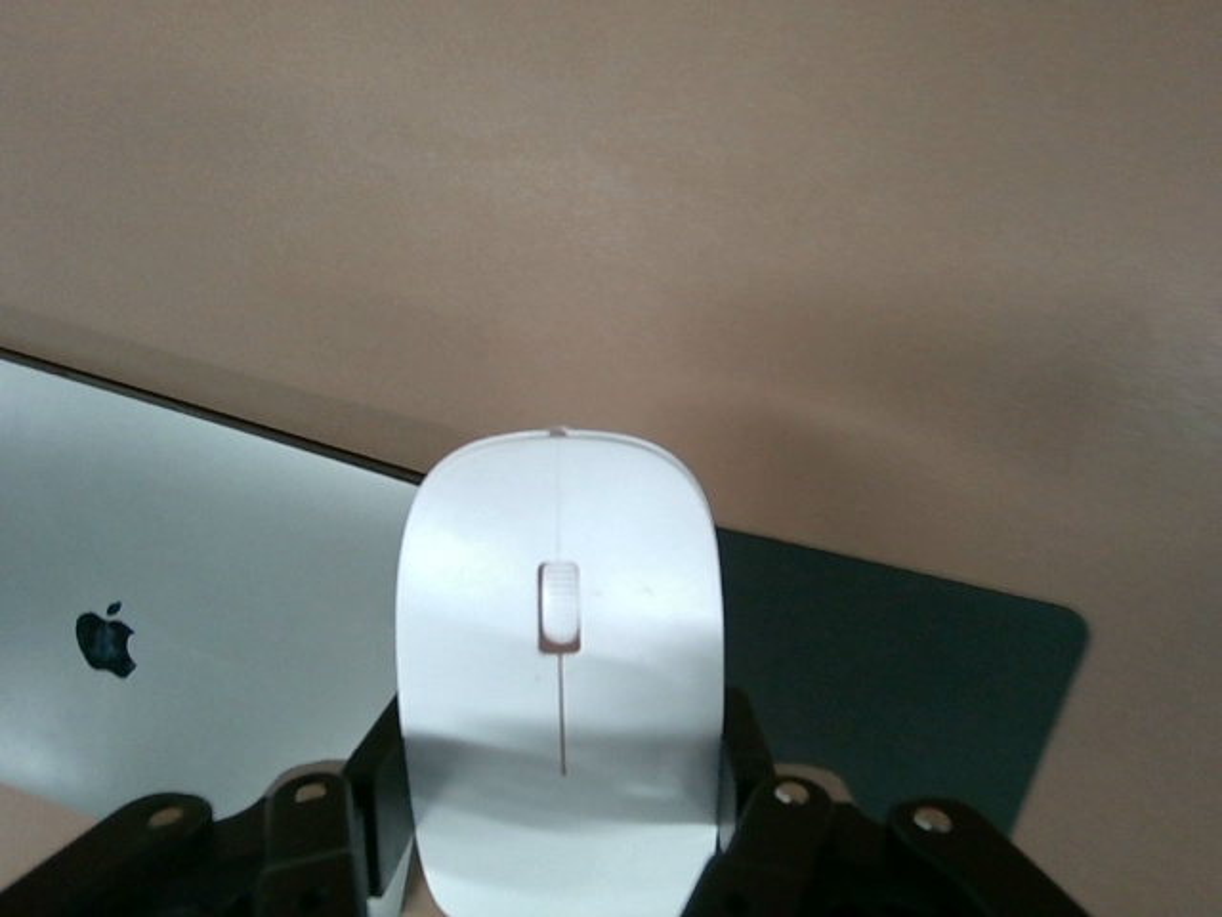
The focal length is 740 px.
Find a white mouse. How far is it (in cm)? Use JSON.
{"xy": [562, 679], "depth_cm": 12.5}
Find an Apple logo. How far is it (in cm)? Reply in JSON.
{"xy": [100, 639], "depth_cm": 31.5}
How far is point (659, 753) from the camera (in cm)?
12.8
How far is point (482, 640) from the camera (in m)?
0.125
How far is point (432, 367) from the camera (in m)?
0.266
